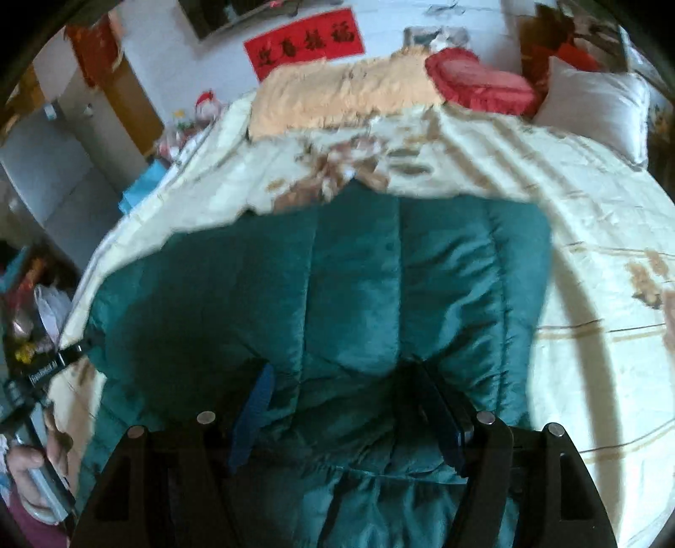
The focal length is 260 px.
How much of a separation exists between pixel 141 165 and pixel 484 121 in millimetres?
1904

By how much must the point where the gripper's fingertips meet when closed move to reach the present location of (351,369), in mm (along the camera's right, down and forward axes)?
(5, 3, 12)

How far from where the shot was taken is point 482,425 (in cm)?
6.9

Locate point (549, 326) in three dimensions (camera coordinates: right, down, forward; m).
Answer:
(0.160, 0.020, 0.151)

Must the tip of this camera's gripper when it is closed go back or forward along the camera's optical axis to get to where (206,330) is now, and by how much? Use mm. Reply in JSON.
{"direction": "forward", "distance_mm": 45}

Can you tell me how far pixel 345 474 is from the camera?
123mm

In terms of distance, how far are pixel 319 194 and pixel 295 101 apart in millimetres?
630

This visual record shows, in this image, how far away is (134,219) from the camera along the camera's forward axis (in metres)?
0.546

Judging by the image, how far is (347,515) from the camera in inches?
4.15

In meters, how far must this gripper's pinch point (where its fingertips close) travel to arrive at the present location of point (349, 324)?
0.029

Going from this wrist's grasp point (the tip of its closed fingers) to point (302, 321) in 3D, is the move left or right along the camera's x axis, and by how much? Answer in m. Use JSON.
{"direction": "left", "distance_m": 0.024}

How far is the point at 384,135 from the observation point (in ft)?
1.319

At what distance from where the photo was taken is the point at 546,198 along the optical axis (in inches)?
8.44

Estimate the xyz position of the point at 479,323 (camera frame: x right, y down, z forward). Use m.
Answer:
(0.075, 0.013, 0.125)

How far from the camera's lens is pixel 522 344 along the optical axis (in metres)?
0.118

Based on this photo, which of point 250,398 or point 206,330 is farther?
point 206,330

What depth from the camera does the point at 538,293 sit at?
12.8 centimetres

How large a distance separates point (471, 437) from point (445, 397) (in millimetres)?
22

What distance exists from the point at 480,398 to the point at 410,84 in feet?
2.751

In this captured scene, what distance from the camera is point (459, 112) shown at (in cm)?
47.9

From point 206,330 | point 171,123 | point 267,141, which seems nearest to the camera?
point 206,330

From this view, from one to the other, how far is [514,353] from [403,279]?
3.11 inches

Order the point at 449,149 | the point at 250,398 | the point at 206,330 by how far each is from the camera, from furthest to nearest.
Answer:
the point at 449,149, the point at 206,330, the point at 250,398

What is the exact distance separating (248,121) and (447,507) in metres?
1.097

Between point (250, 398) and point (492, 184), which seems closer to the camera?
point (250, 398)

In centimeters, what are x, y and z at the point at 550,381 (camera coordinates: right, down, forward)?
(14.7, 5.7, 13.0)
